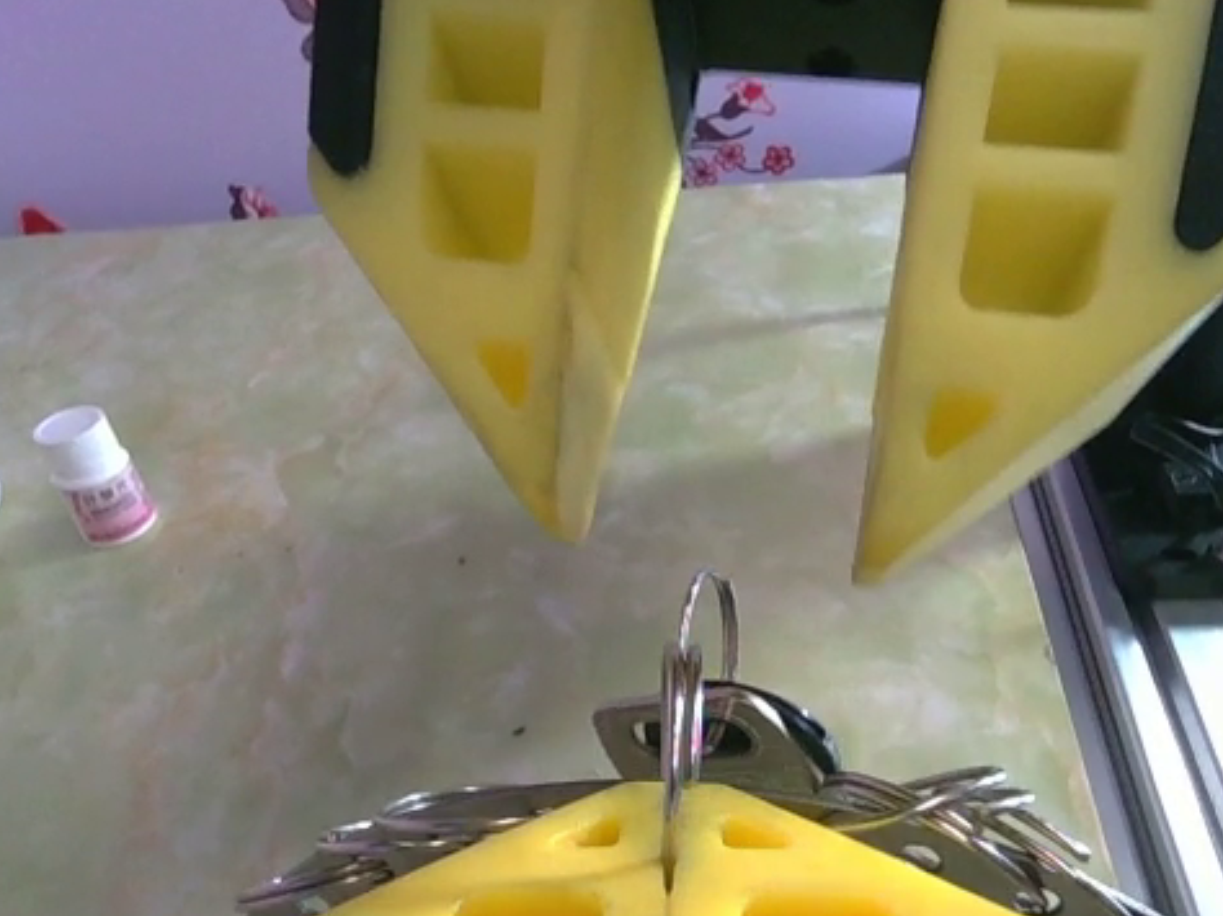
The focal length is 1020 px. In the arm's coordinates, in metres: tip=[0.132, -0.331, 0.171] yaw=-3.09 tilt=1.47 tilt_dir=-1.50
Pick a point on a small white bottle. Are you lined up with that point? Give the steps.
Small white bottle: pixel (94, 470)
Where the gripper would land if lowered vertically: below the image
Gap right in the image ≈ -0.237 m
Gap up in the image ≈ 0.244 m
Image right, in the arm's axes = (cos(yaw), sin(yaw)) = (cos(-3.09), sin(-3.09)) = (-0.999, -0.052)
Image up, in the arm's axes = (-sin(yaw), cos(yaw)) = (0.052, -0.999)
Move = gap right * image right + gap up * image up = -0.237 * (-0.999, -0.052) + 0.244 * (0.052, -0.999) = (0.249, -0.231) m
New position = tip + move = (0.132, -0.331) + (0.249, -0.231) = (0.381, -0.562) m
Length of the move = sqrt(0.249^2 + (-0.231)^2) = 0.340 m
Lined up (within 0.02 m)? 0.340 >= 0.02, so no
